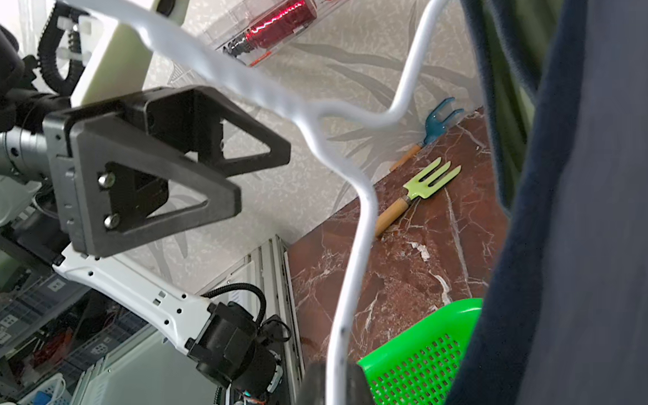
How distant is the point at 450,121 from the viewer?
80.0cm

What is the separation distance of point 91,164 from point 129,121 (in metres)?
0.05

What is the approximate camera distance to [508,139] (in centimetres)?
24.0

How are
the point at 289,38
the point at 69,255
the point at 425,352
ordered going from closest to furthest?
the point at 425,352 < the point at 69,255 < the point at 289,38

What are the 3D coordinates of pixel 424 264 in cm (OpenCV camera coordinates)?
(15.1, 8.3, 56.6)

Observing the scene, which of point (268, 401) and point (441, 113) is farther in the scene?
point (441, 113)

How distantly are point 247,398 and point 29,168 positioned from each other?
451 mm

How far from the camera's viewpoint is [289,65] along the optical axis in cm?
69.6

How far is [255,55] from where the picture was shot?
61.1cm

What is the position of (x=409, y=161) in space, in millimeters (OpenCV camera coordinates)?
(172, -79, 747)

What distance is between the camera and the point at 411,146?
32.33 inches

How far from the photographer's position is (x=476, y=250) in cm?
52.8

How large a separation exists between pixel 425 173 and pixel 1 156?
0.60 meters

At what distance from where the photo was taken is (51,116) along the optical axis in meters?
0.19

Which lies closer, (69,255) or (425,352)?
(425,352)

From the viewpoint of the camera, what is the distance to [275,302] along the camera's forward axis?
28.17 inches

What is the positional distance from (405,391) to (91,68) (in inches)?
15.23

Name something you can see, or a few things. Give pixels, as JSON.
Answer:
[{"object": "white wire hanger", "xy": [362, 238]}]
